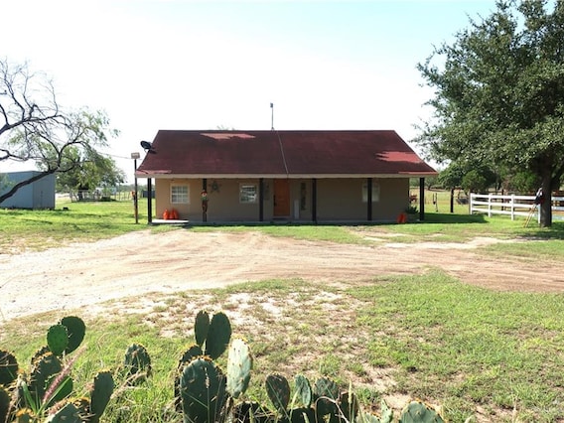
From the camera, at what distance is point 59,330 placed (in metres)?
2.43

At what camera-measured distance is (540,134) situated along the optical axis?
530 inches

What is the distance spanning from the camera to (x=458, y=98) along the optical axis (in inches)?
679

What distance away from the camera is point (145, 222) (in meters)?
20.2

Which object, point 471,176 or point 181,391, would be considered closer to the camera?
point 181,391

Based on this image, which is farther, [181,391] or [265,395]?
[265,395]

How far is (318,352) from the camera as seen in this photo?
445 cm

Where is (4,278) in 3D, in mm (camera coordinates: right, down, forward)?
(-5155, 1245, 8050)

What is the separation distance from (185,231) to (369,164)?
9.90 m

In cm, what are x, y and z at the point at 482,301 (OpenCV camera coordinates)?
(283, 127, 631)

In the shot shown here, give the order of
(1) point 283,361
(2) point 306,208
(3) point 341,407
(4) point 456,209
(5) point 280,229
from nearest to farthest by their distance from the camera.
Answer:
(3) point 341,407 < (1) point 283,361 < (5) point 280,229 < (2) point 306,208 < (4) point 456,209

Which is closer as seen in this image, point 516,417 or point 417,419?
point 417,419

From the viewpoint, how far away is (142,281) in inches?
309

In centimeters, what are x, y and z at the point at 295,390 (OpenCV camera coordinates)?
(7, 91, 225)

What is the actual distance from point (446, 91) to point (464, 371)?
1552 cm

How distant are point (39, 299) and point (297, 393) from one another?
19.0ft

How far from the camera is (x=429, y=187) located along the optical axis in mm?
52305

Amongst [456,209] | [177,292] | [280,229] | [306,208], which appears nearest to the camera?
[177,292]

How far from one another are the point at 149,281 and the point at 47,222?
12.5 metres

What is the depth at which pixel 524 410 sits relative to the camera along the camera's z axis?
333 centimetres

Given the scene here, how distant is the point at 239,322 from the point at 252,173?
1515 centimetres

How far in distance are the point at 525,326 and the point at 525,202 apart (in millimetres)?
27557

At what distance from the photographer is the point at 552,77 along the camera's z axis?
44.9 ft
